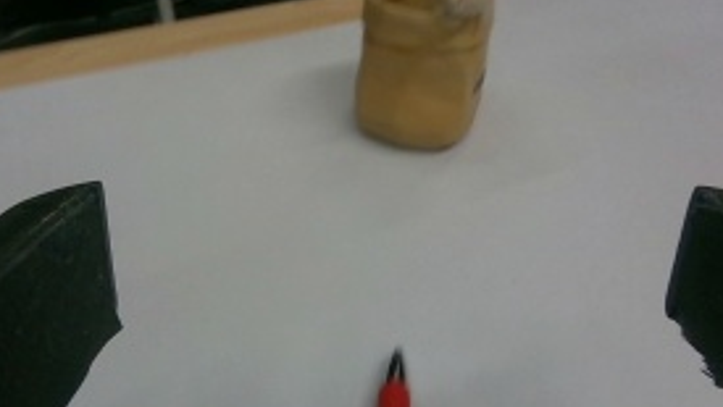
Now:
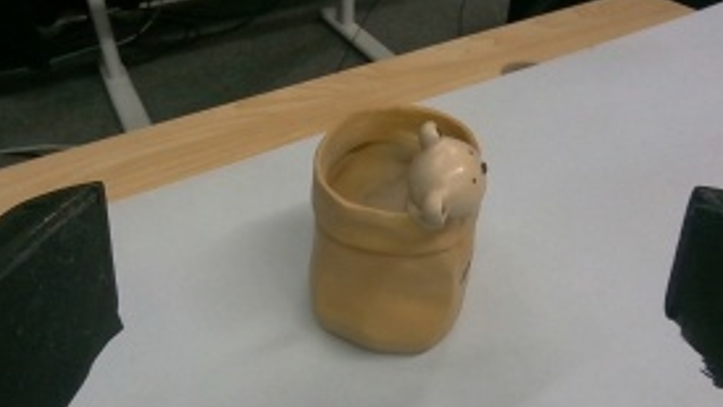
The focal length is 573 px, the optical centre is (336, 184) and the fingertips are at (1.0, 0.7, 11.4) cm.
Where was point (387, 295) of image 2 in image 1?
[415, 89]
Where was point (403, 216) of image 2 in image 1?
[431, 17]
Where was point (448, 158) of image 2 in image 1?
out of view
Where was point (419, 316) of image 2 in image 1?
[438, 111]
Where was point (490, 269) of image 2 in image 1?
[501, 109]
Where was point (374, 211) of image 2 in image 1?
[409, 13]
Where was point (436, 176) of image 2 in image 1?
out of view
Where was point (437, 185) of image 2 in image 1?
out of view
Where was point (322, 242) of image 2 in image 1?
[367, 51]
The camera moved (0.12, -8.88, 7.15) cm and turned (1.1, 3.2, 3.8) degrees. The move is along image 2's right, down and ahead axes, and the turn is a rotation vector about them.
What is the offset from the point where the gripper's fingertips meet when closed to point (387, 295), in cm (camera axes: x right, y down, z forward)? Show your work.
Same point in image 1: (415, 89)
Lens distortion: small
Corrected for the turn = (415, 89) rotated by (-1.1, -3.2, -3.8) degrees = (376, 97)
Shift in y = 97 - 295 = -198 px
Pixels from centre = 97 - 184 = -87 px
Depth = (focal length × move down - pixels from centre × move ahead) / shift = (573 × (-8.88) - (-87) × 7.15) / (-198) = (-5088.24 - (-622.05)) / (-198) = -4466.19 / (-198) = 22.6 cm
Right of the camera = (x - centre x) × depth / focal length = (387 - 336) × 22.6 / 573 = 2.0 cm
Down from the camera = (y - centre y) × depth / focal length = (295 - 184) × 22.6 / 573 = 4.4 cm
From the fingertips = (right, down, depth) - fingertips = (2.0, 4.4, 22.6) - (1.0, 0.7, 11.4) = (1.0, 3.7, 11.2) cm
Would the fingertips close on that exact spot? no
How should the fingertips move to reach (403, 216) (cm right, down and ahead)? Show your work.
Same point in image 1: (431, 17)
Lens distortion: small
Corrected for the turn = (431, 17) rotated by (-1.1, -3.2, -3.8) degrees = (387, 25)
Shift in y = 25 - 216 = -191 px
Pixels from centre = 25 - 184 = -159 px
Depth = (focal length × move down - pixels from centre × move ahead) / shift = (573 × (-8.88) - (-159) × 7.15) / (-191) = (-5088.24 - (-1136.85)) / (-191) = -3951.39 / (-191) = 20.7 cm
Right of the camera = (x - centre x) × depth / focal length = (403 - 336) × 20.7 / 573 = 2.4 cm
Down from the camera = (y - centre y) × depth / focal length = (216 - 184) × 20.7 / 573 = 1.2 cm
From the fingertips = (right, down, depth) - fingertips = (2.4, 1.2, 20.7) - (1.0, 0.7, 11.4) = (1.4, 0.5, 9.3) cm
Would the fingertips close on that exact spot? no
